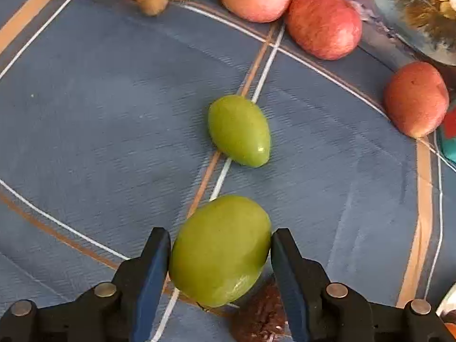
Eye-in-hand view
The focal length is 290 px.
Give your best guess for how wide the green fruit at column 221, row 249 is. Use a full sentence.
The width of the green fruit at column 221, row 249 is 1.4 inches.
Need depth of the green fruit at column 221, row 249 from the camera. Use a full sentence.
As far as I can tell, the green fruit at column 221, row 249 is 4.2 inches from the camera.
